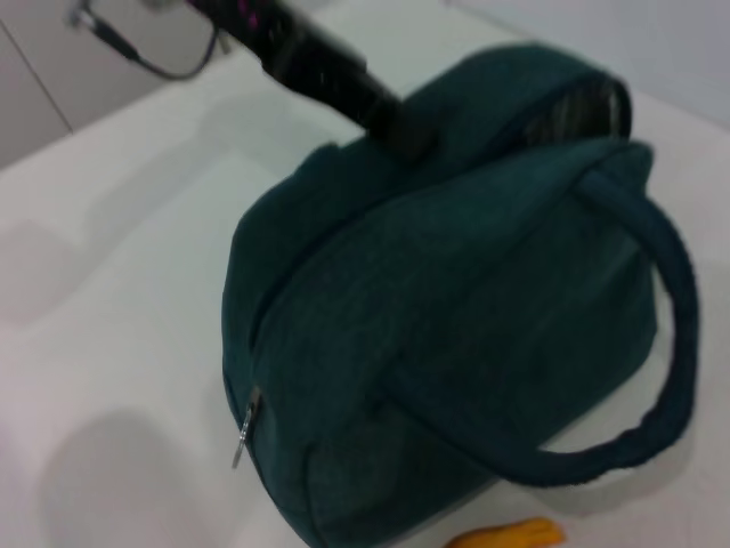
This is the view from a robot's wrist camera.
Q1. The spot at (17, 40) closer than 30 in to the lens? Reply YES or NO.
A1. NO

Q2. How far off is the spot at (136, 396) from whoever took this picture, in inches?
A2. 18.0

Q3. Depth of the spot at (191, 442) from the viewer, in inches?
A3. 16.7

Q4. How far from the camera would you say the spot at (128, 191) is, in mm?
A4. 622

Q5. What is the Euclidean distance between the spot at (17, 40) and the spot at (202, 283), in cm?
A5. 103.1

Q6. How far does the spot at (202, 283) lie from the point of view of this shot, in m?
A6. 0.522

